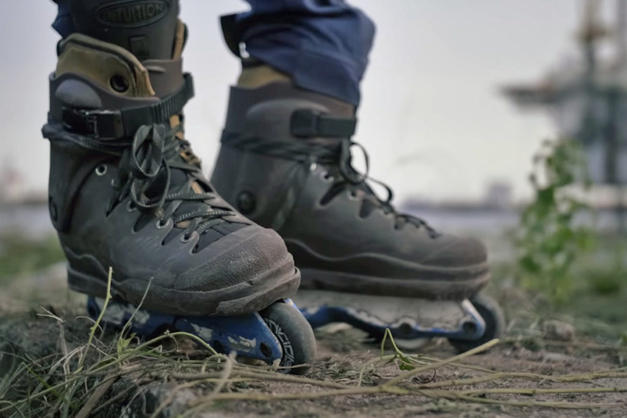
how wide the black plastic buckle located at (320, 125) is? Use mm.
approx. 26 mm

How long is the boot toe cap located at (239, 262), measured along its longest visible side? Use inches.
approx. 4.0 in

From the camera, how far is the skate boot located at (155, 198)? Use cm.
approx. 108.0 cm

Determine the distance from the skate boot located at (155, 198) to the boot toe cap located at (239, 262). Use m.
approx. 0.132 m

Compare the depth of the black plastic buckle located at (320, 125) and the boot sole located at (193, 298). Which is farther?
the black plastic buckle

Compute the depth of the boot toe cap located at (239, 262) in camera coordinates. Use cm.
approx. 99.8 cm

